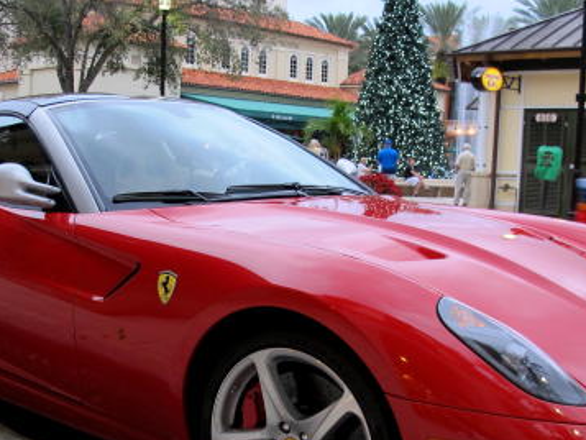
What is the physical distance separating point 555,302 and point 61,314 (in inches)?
64.5

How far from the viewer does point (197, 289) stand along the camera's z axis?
274 cm

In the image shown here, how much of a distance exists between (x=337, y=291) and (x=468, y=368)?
42 cm

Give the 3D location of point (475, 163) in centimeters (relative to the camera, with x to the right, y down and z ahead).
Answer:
(442, -136, 2261)

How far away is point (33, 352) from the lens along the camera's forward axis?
3314 mm

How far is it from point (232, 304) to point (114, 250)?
1.96 ft

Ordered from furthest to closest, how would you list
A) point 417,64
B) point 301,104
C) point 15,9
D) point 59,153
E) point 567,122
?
point 301,104, point 417,64, point 15,9, point 567,122, point 59,153

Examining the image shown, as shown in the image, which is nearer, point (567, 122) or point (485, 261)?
point (485, 261)

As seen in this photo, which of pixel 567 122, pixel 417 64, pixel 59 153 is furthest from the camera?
pixel 417 64

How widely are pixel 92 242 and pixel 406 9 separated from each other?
36.2 meters

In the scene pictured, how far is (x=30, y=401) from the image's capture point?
3399 mm

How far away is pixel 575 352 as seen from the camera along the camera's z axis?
95.1 inches

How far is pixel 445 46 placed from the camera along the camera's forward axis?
190 feet

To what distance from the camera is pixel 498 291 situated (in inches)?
102

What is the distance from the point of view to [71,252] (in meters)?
3.19

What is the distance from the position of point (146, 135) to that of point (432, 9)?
182 feet

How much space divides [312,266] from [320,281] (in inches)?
3.1

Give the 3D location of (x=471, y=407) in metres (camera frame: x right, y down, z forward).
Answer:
(0.43, 0.45, 2.20)

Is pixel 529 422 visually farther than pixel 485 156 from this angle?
No

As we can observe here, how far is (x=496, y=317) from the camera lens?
2.44 m

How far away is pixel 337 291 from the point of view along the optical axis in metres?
2.46

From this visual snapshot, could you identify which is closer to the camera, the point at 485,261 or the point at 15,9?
the point at 485,261

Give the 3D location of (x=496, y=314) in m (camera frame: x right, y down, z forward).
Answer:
(0.54, 0.25, 2.46)
